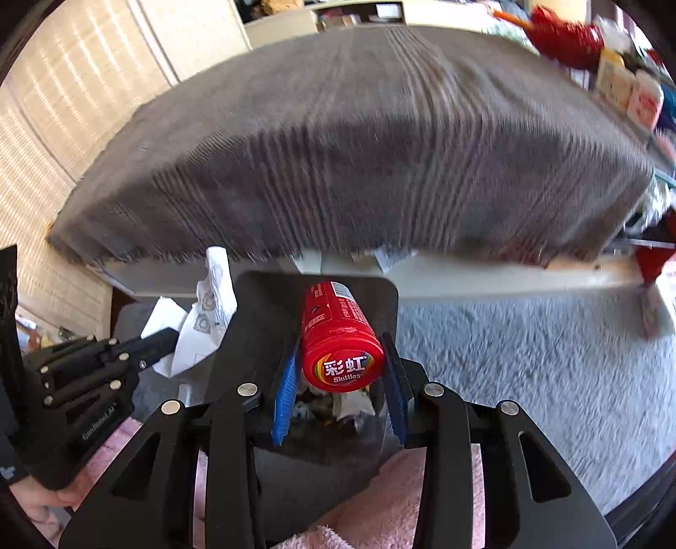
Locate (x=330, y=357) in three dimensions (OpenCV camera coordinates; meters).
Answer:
(-0.003, 0.031, 0.100)

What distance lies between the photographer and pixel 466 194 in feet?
0.64

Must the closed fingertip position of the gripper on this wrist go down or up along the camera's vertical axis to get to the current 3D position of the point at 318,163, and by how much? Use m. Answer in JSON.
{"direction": "up", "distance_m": 0.122}

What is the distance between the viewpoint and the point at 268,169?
0.619ft

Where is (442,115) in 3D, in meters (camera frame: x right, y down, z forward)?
(0.070, -0.109, 0.139)

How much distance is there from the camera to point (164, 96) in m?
0.43

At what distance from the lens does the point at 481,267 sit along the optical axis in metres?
0.42

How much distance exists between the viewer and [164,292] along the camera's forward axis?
551mm

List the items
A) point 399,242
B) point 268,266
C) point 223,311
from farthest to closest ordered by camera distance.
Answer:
point 268,266
point 399,242
point 223,311

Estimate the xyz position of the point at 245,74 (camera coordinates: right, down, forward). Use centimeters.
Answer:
(-13.7, -30.5, 28.3)

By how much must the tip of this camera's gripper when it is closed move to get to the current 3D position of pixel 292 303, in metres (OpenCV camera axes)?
(-0.049, -0.010, 0.145)

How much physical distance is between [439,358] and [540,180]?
0.35 m

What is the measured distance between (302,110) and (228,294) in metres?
0.15

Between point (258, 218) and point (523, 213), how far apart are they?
26.3 centimetres

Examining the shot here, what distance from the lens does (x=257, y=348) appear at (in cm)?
25.9

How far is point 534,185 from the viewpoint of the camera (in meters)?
0.17

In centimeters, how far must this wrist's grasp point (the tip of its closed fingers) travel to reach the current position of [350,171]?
13.1

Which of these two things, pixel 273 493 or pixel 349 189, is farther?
pixel 273 493

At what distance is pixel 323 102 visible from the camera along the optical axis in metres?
0.17

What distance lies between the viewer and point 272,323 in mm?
268

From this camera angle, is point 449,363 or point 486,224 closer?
point 486,224

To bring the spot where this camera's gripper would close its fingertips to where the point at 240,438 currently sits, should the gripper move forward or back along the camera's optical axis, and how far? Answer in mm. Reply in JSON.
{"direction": "back", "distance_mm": 75}

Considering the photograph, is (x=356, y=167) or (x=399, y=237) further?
(x=399, y=237)

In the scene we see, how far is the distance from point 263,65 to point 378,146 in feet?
0.99

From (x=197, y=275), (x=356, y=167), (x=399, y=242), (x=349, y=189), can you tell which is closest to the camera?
(x=356, y=167)

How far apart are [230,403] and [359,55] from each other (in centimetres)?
35.5

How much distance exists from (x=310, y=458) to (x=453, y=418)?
0.41 metres
